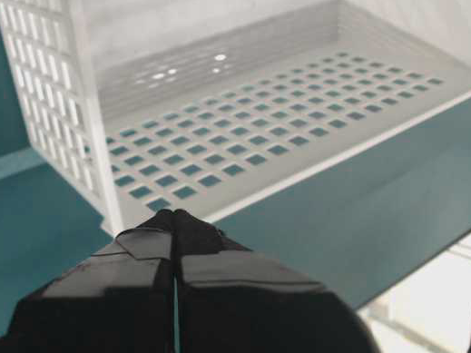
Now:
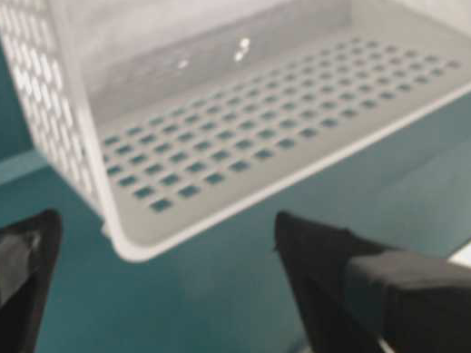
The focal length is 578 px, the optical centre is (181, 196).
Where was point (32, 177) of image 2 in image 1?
[26, 175]
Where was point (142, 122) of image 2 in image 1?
[135, 126]
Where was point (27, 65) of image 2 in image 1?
[32, 65]
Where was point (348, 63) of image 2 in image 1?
[336, 77]
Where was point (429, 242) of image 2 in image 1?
[403, 253]
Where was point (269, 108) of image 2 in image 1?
[261, 115]
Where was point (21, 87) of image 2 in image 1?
[22, 86]
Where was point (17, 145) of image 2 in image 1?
[13, 143]
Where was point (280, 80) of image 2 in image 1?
[271, 89]
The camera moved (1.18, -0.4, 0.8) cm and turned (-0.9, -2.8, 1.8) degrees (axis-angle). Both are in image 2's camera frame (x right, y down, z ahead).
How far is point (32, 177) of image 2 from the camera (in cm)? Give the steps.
In image 1: (26, 175)
Lens distortion: small
Without the rotation = (26, 175) rotated by (0.9, 2.8, -1.8) degrees = (55, 171)
Parallax in x = 55 − 32 = 23 px
Pixels from centre = 55 − 181 = -126 px
Depth = (focal length × move right − pixels from centre × move ahead) / parallax = (578 × 1.18 − (-126) × 0.8) / 23 = (682.04 − (-100.8)) / 23 = 782.84 / 23 = 34.0 cm
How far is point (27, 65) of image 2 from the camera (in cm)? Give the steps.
In image 1: (32, 65)
Lens distortion: small
Without the rotation = (32, 65) rotated by (0.9, 2.8, -1.8) degrees = (57, 61)
Parallax in x = 57 − 27 = 30 px
Pixels from centre = 57 − 181 = -124 px
Depth = (focal length × move right − pixels from centre × move ahead) / parallax = (578 × 1.18 − (-124) × 0.8) / 30 = (682.04 − (-99.2)) / 30 = 781.24 / 30 = 26.0 cm
